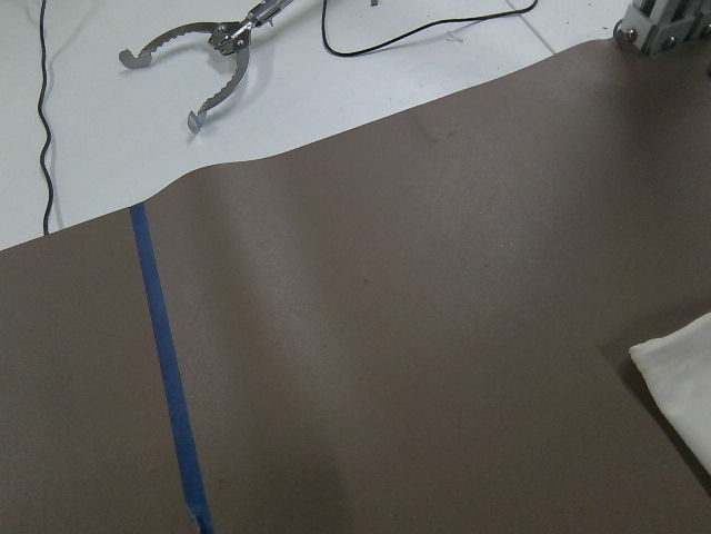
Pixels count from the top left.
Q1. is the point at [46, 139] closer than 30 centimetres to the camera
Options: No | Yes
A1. No

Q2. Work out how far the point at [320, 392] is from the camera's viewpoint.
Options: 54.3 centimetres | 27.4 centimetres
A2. 27.4 centimetres

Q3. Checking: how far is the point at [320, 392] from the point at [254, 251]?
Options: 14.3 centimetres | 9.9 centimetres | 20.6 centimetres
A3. 9.9 centimetres

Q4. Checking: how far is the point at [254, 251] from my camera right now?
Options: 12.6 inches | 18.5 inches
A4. 12.6 inches

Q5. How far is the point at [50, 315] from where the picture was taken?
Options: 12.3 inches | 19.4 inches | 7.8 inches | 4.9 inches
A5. 12.3 inches

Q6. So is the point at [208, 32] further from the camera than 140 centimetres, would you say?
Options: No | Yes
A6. No

